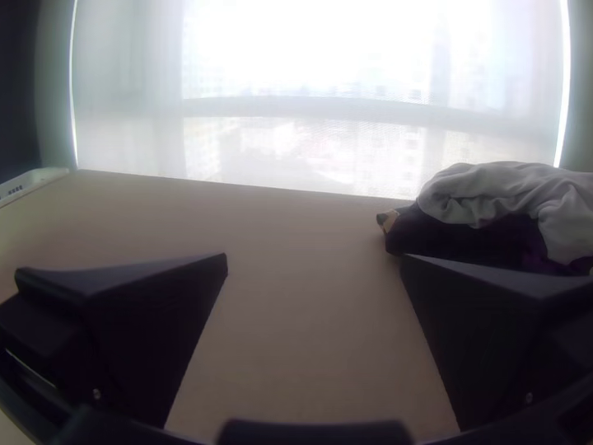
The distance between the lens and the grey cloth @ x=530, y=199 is 21.0cm.
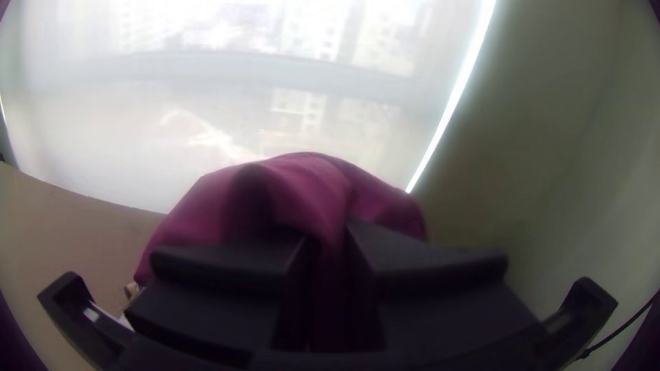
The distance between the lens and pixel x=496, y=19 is 34.3cm.
